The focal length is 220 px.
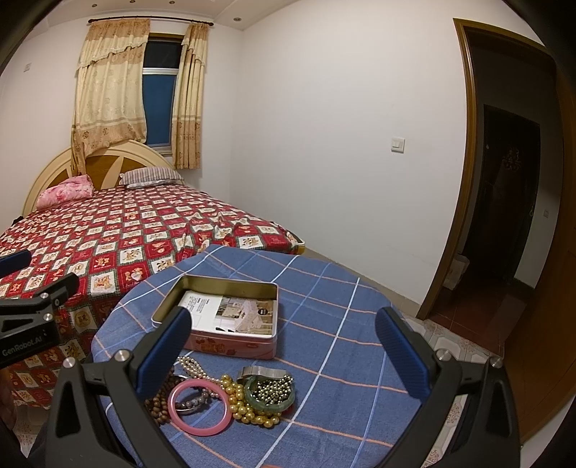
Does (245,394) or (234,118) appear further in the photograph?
(234,118)

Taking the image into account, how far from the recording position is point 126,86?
1.387m

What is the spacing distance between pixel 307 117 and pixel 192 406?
75.92 inches

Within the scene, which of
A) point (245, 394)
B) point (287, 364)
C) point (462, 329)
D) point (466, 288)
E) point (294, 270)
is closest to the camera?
point (245, 394)

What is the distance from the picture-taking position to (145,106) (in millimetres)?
1724

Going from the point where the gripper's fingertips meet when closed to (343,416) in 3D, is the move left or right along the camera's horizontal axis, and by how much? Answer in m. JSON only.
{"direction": "right", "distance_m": 0.079}

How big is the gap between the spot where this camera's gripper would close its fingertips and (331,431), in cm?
20.8

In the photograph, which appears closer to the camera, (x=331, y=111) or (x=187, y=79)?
(x=331, y=111)

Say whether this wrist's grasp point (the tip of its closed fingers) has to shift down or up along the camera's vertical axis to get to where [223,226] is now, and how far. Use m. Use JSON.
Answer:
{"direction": "up", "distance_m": 0.105}

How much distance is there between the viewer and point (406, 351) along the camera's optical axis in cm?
7.2

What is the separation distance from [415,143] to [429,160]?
0.438 ft

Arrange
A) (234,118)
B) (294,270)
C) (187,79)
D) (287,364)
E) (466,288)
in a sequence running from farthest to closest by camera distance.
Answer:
1. (234,118)
2. (187,79)
3. (466,288)
4. (294,270)
5. (287,364)

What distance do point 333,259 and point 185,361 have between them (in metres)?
1.600

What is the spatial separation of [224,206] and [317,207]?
2.777ft

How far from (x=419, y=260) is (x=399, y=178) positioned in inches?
21.08

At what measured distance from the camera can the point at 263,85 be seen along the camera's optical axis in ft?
6.197

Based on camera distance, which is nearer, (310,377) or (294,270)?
(310,377)

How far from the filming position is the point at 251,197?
242.6 centimetres

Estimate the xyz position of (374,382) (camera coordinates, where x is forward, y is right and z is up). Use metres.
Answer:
(0.258, 0.137, -0.203)

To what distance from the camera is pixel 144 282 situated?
1.442 feet

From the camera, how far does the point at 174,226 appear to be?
0.789 meters

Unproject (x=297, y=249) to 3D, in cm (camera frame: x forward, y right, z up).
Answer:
(83.2, 6.1, -1.6)

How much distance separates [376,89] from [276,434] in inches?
67.53

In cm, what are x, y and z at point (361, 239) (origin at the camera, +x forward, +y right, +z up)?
(152.9, 58.2, 4.4)

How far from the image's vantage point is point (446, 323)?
1182 mm

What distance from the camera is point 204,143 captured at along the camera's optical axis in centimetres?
233.6

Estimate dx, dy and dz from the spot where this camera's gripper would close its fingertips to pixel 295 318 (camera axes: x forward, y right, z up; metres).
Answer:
(0.275, 0.027, -0.103)
